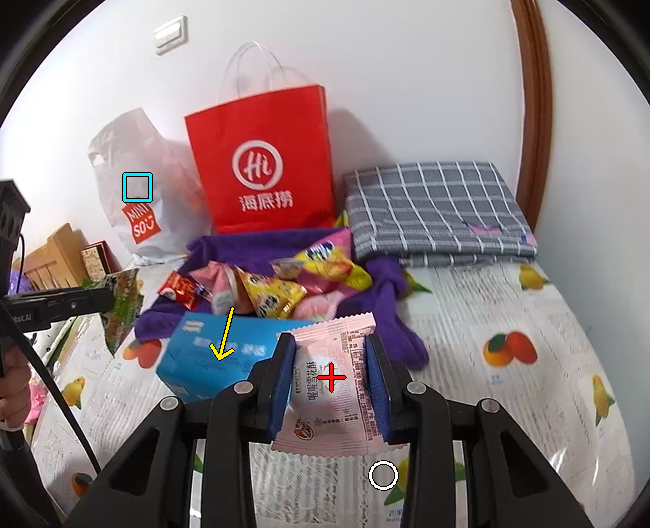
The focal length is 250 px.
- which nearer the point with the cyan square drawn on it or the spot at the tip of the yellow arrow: spot at the tip of the yellow arrow
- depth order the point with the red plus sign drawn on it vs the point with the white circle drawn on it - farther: point with the white circle drawn on it
